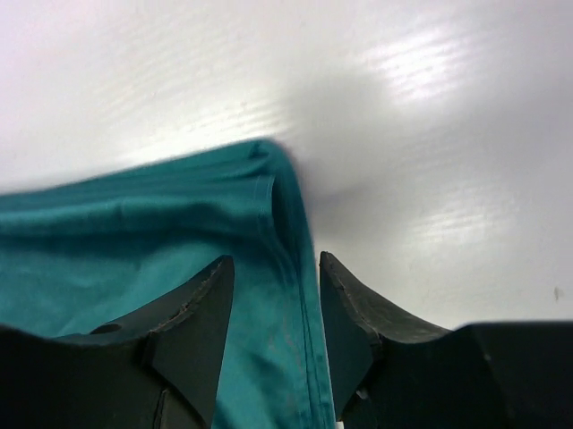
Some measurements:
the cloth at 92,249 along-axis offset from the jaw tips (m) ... 0.040
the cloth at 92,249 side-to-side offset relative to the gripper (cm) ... 11.2 to the left
